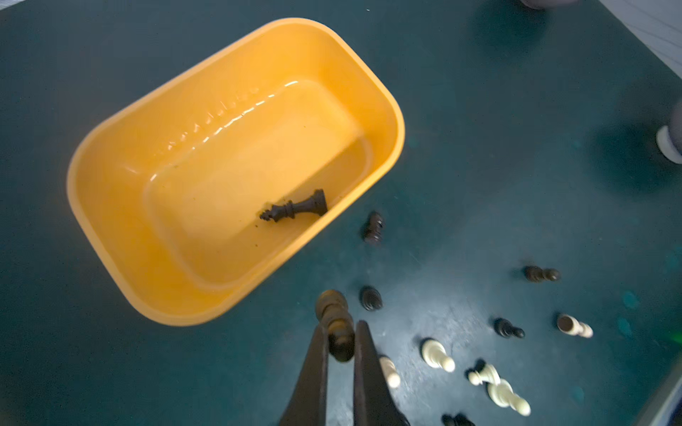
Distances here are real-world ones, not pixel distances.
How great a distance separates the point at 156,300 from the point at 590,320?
15.56 inches

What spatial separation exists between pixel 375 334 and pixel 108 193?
250mm

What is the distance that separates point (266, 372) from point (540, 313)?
0.888ft

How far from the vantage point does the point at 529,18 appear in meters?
0.322

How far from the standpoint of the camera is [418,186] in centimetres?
25.8

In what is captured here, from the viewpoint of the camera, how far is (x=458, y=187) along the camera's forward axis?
0.262m

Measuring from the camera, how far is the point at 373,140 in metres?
0.243

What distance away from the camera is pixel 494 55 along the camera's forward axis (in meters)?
0.304

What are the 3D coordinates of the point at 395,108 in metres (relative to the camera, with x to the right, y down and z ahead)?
(0.048, -0.076, 0.197)

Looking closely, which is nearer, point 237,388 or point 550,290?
point 237,388

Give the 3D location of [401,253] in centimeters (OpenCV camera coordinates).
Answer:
(6.4, 4.4, 24.1)

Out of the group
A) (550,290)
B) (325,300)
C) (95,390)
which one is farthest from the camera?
(550,290)

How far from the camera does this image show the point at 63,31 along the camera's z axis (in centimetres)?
26.2

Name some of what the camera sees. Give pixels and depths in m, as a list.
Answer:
- yellow box (122, 147): 0.192 m

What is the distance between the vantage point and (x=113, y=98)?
9.87 inches

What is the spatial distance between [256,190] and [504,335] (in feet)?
0.899

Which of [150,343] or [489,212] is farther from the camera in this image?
[489,212]

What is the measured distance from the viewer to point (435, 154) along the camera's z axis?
0.268m
